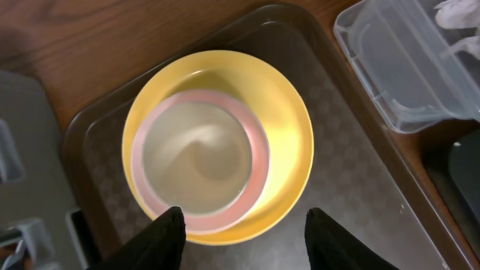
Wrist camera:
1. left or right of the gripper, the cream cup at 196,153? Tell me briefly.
Left, that's it.
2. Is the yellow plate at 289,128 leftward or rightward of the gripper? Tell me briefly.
Right for the yellow plate at 289,128.
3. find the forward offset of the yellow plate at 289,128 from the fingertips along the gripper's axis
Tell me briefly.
Around 146 millimetres to go.
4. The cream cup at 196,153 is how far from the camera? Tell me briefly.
170 millimetres.
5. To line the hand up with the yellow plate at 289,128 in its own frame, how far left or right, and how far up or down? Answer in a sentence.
Move the gripper 47 millimetres right and 27 millimetres down.
